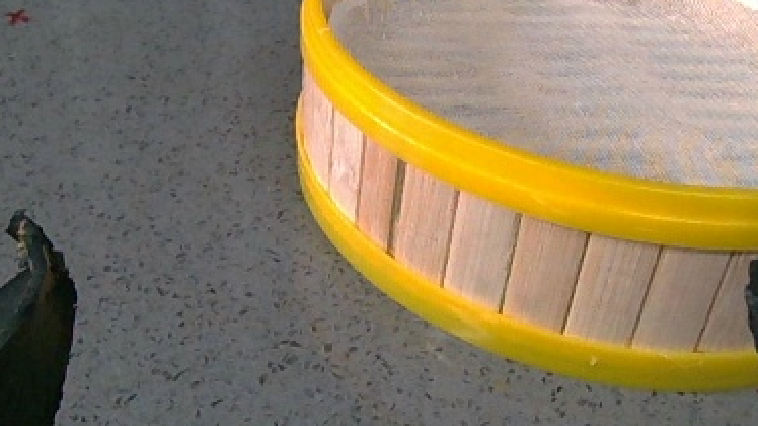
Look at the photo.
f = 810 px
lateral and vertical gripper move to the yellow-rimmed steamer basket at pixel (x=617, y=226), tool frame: Right by 6.1 centimetres and down by 5.3 centimetres
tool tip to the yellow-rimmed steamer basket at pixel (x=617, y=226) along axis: 8.0 centimetres
